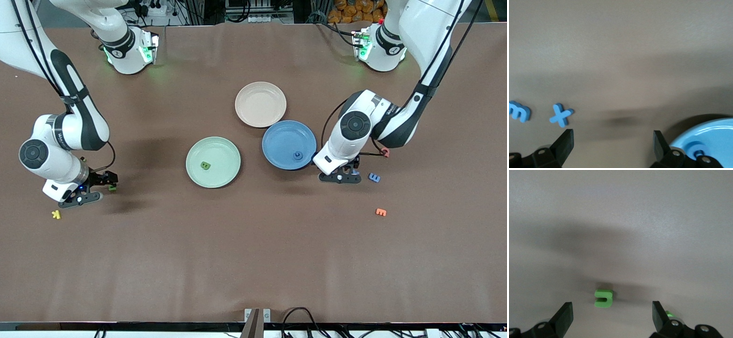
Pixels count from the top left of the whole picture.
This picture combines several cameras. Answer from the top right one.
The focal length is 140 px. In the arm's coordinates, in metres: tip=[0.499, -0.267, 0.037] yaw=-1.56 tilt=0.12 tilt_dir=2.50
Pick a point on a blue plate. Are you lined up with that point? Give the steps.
Blue plate: at (715, 131)
Going straight down, the gripper lands at: (617, 120)
Error right in the image ≈ 0.143 m
Error up in the image ≈ -0.014 m
Image right, in the arm's axes = (cos(yaw), sin(yaw)) = (cos(-1.56), sin(-1.56)) = (0.011, -1.000)
Image up, in the arm's axes = (-sin(yaw), cos(yaw)) = (1.000, 0.011)
Move = error right × image right + error up × image up = 0.143 × (0.011, -1.000) + (-0.014) × (1.000, 0.011) = (-0.012, -0.143) m
Target = tip + move = (0.499, -0.267) + (-0.012, -0.143) = (0.487, -0.410) m
Length of the move = √((-0.012)² + (-0.143)²) = 0.144 m
Lined up (within 0.02 m)? 0.144 ≥ 0.02, so no
